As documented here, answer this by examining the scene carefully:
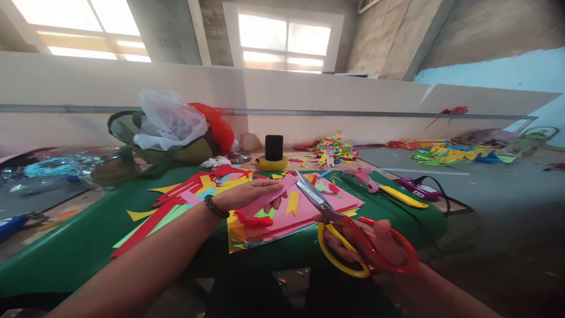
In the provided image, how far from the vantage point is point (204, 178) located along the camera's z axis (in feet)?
1.520

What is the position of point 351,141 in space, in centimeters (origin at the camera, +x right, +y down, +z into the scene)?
(46.9, -16.9, 90.7)

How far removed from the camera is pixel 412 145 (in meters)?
0.907

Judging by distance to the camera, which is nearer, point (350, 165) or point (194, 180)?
point (194, 180)

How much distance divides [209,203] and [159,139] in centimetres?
35.9

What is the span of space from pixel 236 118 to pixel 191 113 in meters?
0.274

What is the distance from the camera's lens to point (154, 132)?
467 mm

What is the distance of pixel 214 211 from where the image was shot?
22.5 cm

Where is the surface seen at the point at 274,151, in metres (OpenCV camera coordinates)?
(-0.021, -0.053, 0.569)

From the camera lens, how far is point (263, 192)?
0.248 meters

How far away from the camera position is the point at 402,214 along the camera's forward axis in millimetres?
337

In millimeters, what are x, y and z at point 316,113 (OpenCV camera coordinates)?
(189, -327, 710)

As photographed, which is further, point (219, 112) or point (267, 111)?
point (267, 111)

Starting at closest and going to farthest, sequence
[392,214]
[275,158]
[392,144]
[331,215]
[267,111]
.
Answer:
[331,215] < [392,214] < [275,158] < [267,111] < [392,144]

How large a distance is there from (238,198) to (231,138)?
19.55 inches

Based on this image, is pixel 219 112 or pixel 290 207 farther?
pixel 219 112

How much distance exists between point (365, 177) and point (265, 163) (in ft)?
1.166

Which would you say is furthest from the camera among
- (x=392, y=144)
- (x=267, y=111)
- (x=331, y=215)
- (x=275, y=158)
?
(x=392, y=144)

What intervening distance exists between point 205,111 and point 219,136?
0.635 feet

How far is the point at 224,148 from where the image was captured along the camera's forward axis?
0.692m

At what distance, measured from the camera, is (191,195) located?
38.1 centimetres

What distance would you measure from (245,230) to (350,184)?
0.377m

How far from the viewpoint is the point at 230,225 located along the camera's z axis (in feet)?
0.953
